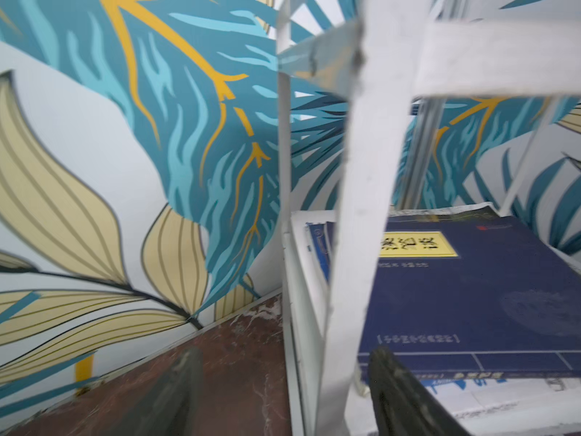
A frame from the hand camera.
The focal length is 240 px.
> distance from the spot at pixel (383,390) to the spot at pixel (203,229) (centimeters)?
Straight line: 31.0 centimeters.
> Who's closer to the camera, the spot at pixel (205,233) or the spot at pixel (297,244)?
I'd say the spot at pixel (297,244).
> How far is the spot at pixel (122,376) to the spot at pixel (205,233) (centimeters)?
Close to 20.9 centimeters.
> need distance the spot at pixel (297,244) to the spot at pixel (246,52)
Use centimeters.
Straight line: 22.7 centimeters.
> Depth estimate for the spot at pixel (54,386), please. Use centimeters.
Somewhere near 30.3 centimeters.
> More than 80 centimeters between the camera and the spot at pixel (122,376)?
nope
> Which is nearest the camera out of the spot at pixel (203,229) and the spot at pixel (246,52)?
The spot at pixel (246,52) is closer.
